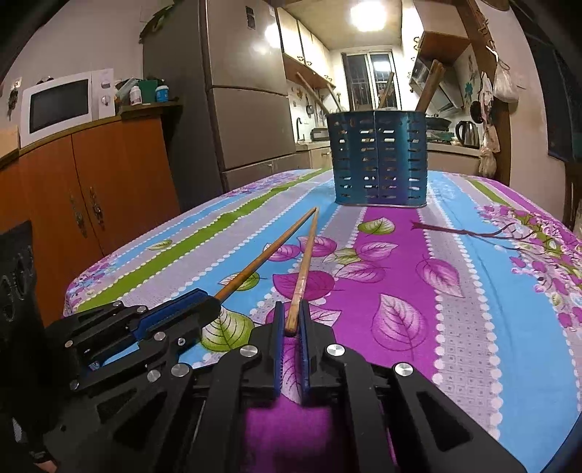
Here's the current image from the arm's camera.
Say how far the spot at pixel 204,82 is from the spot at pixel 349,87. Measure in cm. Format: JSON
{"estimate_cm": 290}
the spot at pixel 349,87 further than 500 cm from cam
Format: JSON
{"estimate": false}
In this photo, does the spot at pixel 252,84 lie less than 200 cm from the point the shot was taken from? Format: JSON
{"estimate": true}
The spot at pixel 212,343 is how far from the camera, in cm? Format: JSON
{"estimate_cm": 12}
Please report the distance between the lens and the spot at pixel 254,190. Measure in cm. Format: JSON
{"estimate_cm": 52}
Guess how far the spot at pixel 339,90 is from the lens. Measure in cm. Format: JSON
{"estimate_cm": 269}
